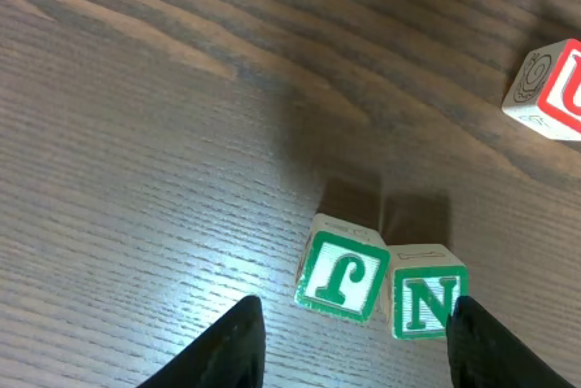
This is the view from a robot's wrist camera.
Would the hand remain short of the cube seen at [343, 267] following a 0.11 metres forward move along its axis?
No
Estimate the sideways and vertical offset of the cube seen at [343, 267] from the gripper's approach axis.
0.1 inches to the left, 1.1 inches down
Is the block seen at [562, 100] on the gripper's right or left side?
Right
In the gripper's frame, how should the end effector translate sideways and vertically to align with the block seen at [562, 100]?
3.2 inches to the right, 1.0 inches up
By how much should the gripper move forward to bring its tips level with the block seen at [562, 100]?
Approx. 3.4 inches
